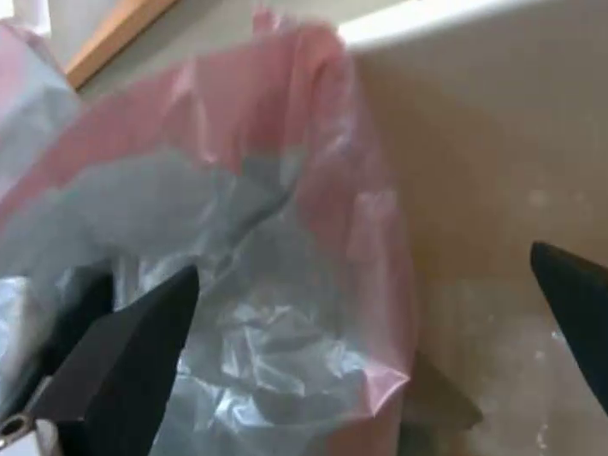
Guess how far the spot at pixel (37, 333) is from the lens. Report lengths in m.
about 0.158 meters
Guess how far the spot at pixel (219, 34) is from the lens. Report lengths in m.
about 0.348 meters
Guess how far the spot at pixel (197, 20) is from the lens. Report lengths in m.
about 0.345 meters
Guess how far the spot at pixel (187, 2) is from the lens. Report lengths in m.
about 0.336 meters
Guess how far the spot at pixel (239, 30) is from the lens. Report lengths in m.
about 0.341 meters
Guess how far the spot at pixel (64, 38) is from the lens. Report lengths in m.
about 0.543 meters
